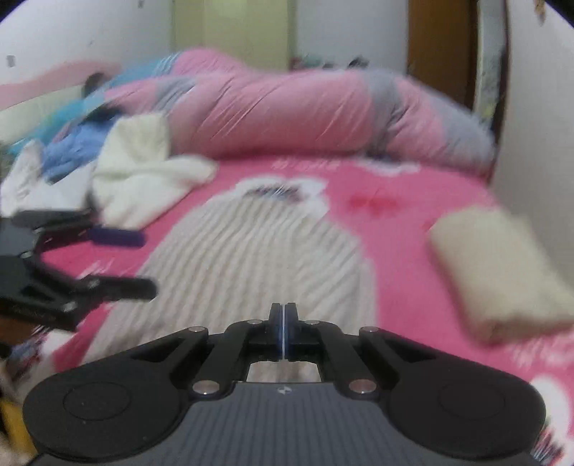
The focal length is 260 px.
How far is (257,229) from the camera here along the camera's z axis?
0.906 ft

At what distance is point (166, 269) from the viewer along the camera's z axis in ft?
0.76

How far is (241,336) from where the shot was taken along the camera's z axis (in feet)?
0.28

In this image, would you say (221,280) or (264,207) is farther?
(264,207)

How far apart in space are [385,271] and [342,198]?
13.5 centimetres

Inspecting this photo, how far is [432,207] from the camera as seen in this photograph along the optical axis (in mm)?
313

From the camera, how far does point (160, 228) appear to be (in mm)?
288

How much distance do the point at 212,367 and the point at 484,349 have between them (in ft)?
0.65

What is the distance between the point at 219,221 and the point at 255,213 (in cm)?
4.3

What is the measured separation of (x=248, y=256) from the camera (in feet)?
0.80

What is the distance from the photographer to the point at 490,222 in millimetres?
210

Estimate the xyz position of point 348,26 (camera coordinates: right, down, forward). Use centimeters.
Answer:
(55.4, -184.4, 161.8)

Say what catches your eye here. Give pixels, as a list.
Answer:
- folded beige garment [502,272]

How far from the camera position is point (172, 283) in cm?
21.8

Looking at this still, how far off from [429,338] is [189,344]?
16.9 cm

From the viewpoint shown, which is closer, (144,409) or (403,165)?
(144,409)

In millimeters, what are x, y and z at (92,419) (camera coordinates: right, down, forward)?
(-42, 38, 39)

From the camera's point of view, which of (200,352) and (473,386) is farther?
(200,352)
